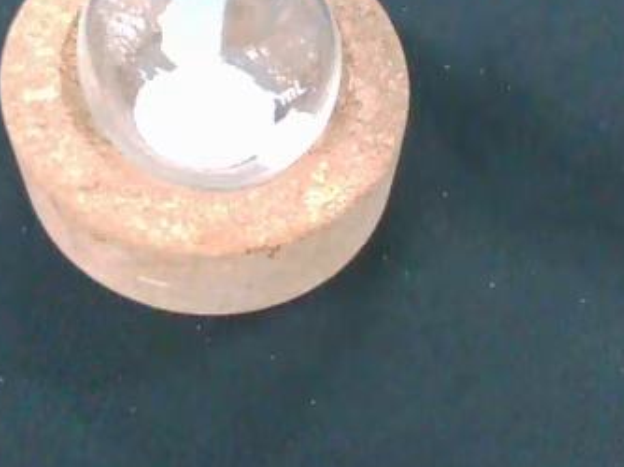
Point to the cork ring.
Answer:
(197,238)

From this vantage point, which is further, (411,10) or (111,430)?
(411,10)

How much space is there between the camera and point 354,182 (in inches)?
8.65

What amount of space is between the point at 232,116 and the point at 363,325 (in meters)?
0.053

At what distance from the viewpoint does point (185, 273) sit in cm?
21.9

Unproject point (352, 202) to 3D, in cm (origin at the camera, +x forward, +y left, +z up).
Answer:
(21.9, -0.8, 0.6)

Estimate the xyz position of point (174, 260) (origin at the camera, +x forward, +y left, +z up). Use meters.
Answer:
(0.214, 0.025, -0.005)

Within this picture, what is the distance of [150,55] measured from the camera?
0.695ft

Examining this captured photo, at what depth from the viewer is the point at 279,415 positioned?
22.8 centimetres

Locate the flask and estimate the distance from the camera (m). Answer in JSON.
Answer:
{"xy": [212, 34], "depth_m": 0.205}

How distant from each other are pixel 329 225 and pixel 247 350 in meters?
0.035

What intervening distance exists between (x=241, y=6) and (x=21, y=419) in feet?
0.296

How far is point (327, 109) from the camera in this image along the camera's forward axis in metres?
0.224

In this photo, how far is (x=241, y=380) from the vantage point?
23.1cm

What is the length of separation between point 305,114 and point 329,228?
23mm

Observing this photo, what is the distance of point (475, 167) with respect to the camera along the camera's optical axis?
25.8 centimetres

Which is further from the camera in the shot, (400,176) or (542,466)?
(400,176)

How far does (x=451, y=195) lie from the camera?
25.4 cm
